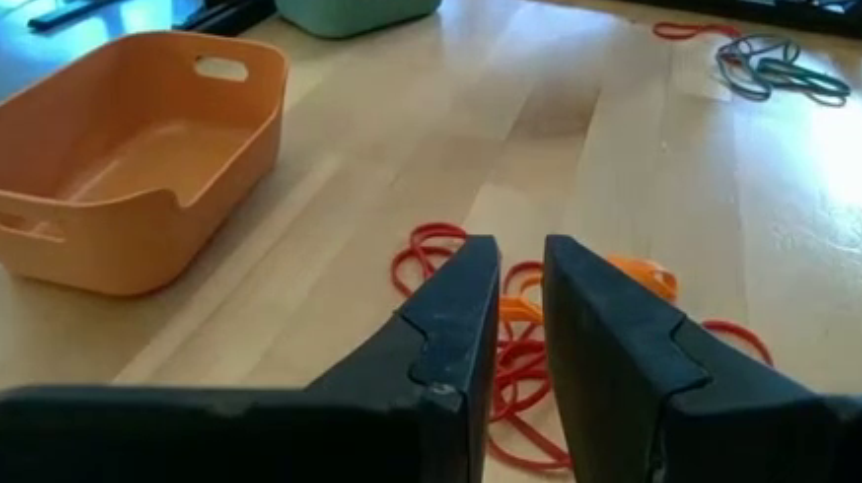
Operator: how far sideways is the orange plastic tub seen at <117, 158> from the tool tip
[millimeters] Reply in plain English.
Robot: The sideways correction needed to align the end effector with the orange plastic tub seen at <117, 158> is 195 mm to the left.
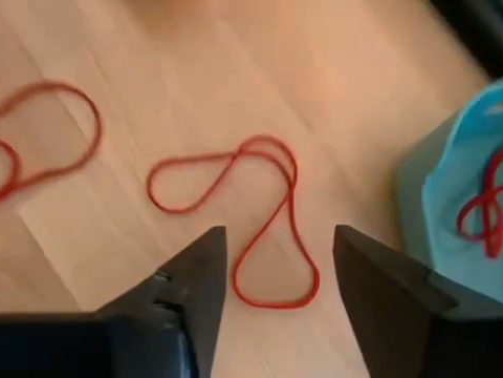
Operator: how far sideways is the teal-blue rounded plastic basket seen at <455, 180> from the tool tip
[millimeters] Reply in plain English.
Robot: The sideways correction needed to align the end effector with the teal-blue rounded plastic basket seen at <455, 180> is 99 mm to the right.
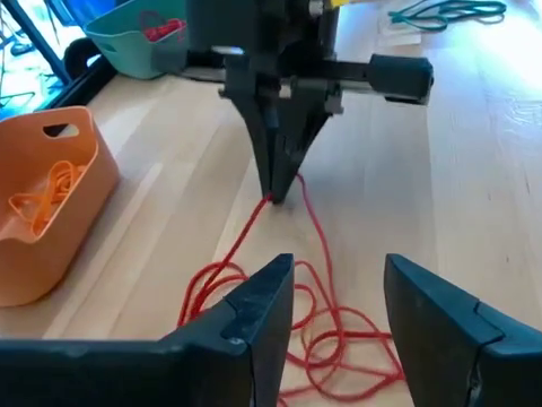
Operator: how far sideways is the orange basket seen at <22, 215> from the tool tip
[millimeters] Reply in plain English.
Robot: The sideways correction needed to align the end effector with the orange basket seen at <22, 215> is 240 mm to the left.
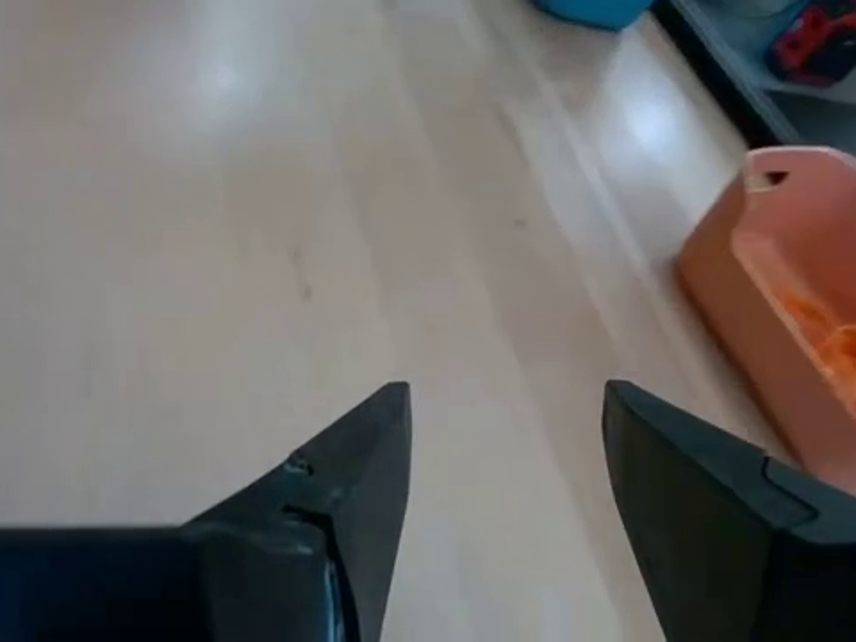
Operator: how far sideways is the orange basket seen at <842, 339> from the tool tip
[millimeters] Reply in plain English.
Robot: The sideways correction needed to align the end effector with the orange basket seen at <842, 339> is 168 mm to the right.
